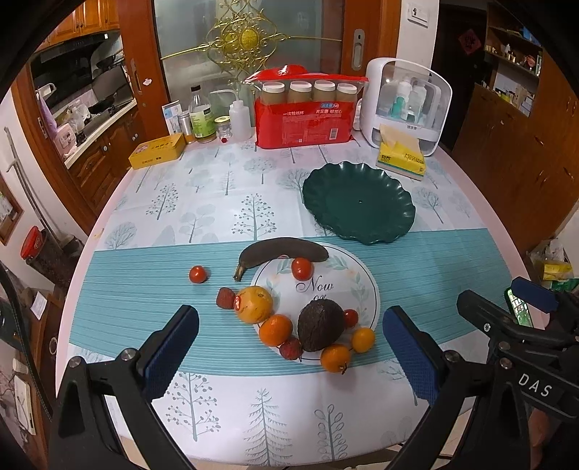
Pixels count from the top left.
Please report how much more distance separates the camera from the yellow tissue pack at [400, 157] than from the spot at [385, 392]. 255 millimeters
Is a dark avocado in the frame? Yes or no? yes
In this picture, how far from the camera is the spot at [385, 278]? 347 millimeters
